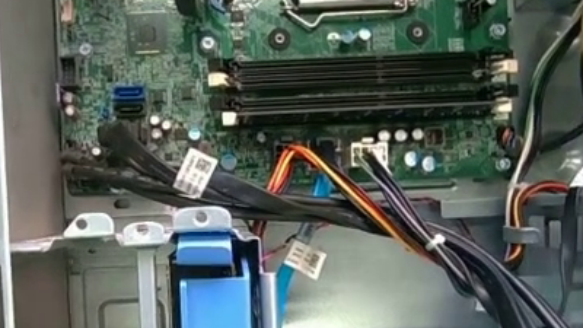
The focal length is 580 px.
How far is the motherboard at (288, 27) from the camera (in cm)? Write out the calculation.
Actual span ≈ 24.4 cm
Opposite edges: (59, 27), (509, 27)
Span in the image = 509 - 59 = 450 px
Distance from the camera = focal length * actual span / span in the image = 580 * 24.4 / 450 = 31.4 cm
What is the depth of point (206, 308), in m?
0.174
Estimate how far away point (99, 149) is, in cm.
30.1
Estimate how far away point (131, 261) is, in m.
0.329
